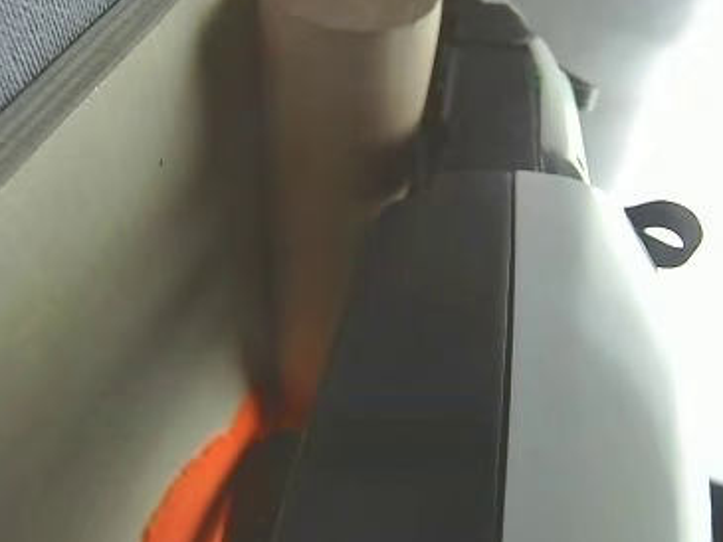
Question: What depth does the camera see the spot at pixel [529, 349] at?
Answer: 61 mm.

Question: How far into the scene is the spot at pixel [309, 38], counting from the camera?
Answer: 84 mm.

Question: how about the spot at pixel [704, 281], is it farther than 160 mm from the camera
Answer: Yep.

